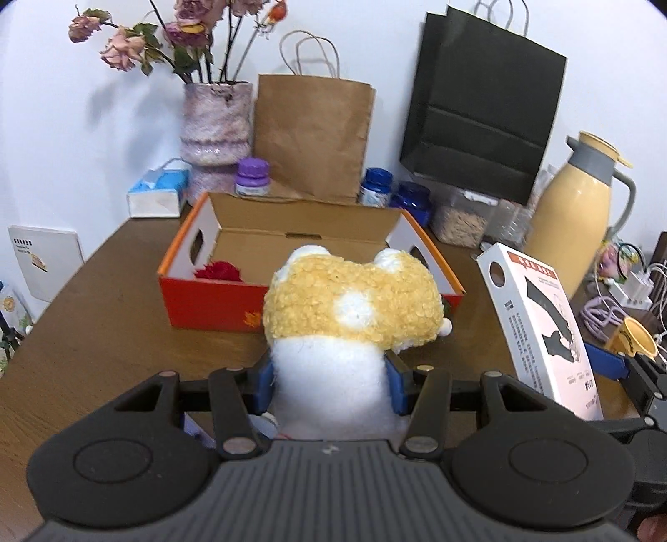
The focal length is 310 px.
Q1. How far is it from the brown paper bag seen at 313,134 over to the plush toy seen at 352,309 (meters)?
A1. 0.458 m

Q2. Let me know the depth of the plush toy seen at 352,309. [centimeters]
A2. 12.9 cm

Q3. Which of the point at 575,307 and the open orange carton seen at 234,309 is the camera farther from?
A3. the point at 575,307

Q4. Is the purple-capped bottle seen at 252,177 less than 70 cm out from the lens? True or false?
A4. true

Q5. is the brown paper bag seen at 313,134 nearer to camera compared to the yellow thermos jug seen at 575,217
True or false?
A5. false

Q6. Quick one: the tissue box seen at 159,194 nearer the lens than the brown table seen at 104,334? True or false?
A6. false

